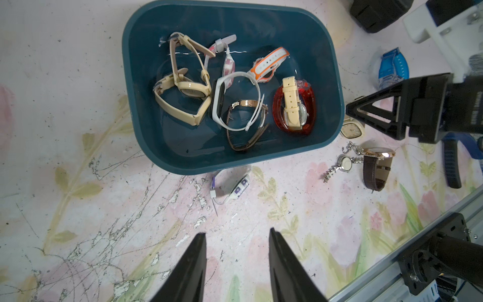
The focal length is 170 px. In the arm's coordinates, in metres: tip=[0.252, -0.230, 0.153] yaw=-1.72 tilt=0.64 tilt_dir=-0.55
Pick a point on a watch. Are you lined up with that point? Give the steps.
Watch: pixel (245, 103)
Going straight down, the gripper lands at: (209, 199)
Gap right in the picture ≈ 0.038 m
Gap up in the picture ≈ 0.114 m
Picture right, in the arm's axes = (cos(yaw), sin(yaw)) = (cos(-1.72), sin(-1.72)) = (-0.149, -0.989)
Picture up, in the arm's axes = (-sin(yaw), cos(yaw)) = (0.989, -0.149)
Move = gap right × picture right + gap up × picture up = 0.038 × (-0.149, -0.989) + 0.114 × (0.989, -0.149) = (0.107, -0.055) m
New position = tip + move = (0.252, -0.230) + (0.107, -0.055) = (0.359, -0.285) m
Distance to move = √(0.107² + (-0.055)²) = 0.120 m
Lined up (within 0.02 m)? 0.120 ≥ 0.02, so no
